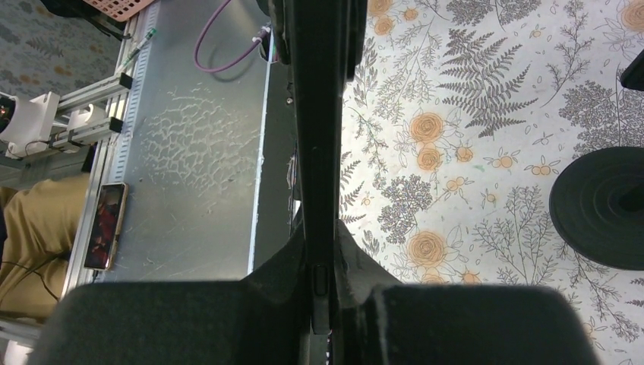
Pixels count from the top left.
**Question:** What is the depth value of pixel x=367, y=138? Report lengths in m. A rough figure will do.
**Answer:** 0.44

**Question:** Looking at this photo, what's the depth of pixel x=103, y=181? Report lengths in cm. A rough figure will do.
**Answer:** 68

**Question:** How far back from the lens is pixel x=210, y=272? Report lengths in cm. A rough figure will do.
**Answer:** 49

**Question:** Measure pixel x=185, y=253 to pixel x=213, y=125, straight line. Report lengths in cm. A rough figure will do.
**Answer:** 22

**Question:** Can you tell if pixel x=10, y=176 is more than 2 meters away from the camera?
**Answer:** no

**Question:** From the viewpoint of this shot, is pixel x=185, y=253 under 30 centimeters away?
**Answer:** no

